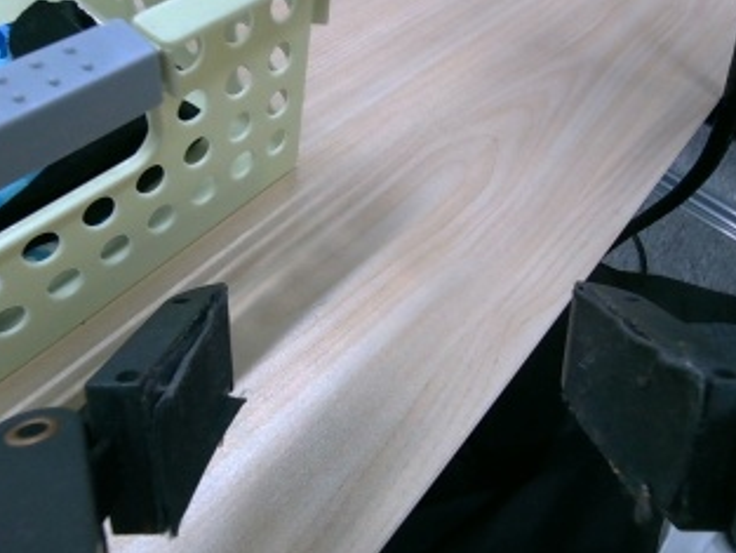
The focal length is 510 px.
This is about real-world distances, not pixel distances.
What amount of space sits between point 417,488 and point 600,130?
0.178m

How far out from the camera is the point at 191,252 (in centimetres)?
15.6

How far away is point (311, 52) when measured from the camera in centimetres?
22.5

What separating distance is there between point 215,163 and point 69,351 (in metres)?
0.064

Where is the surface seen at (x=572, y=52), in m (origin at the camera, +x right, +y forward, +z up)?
(0.104, 0.259, 0.113)

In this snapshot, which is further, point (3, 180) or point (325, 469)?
point (325, 469)

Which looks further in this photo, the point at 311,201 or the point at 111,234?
the point at 311,201

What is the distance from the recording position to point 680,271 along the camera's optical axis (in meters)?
1.010

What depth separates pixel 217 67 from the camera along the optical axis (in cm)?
11.8

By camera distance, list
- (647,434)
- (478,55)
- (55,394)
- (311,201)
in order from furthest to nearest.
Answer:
(478,55) → (311,201) → (55,394) → (647,434)

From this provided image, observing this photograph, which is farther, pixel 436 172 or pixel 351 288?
pixel 436 172

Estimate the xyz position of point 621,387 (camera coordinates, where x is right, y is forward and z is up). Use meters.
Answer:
(0.041, 0.083, -0.018)

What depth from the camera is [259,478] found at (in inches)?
4.83

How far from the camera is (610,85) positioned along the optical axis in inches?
9.72

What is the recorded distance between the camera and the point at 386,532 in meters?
0.120

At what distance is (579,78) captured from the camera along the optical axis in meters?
0.246

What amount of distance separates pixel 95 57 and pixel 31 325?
0.245 feet

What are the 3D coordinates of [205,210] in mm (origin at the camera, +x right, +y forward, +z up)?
(-49, 153, 20)

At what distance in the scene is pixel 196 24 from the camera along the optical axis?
3.67 inches

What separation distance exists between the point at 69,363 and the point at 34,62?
0.081 metres

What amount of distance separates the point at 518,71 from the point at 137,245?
19.1cm

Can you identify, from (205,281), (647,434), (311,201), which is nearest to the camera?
(647,434)
